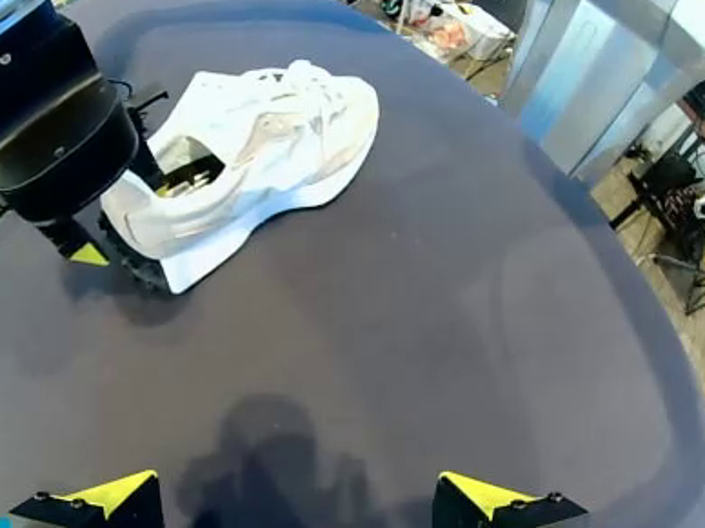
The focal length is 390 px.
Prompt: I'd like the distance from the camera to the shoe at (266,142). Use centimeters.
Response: 27 cm

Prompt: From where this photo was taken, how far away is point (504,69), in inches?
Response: 86 in

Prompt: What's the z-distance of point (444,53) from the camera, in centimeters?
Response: 203 cm

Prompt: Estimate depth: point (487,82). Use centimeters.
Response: 204 cm

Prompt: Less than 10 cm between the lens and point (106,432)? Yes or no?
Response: no

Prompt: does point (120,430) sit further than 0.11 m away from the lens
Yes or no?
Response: yes

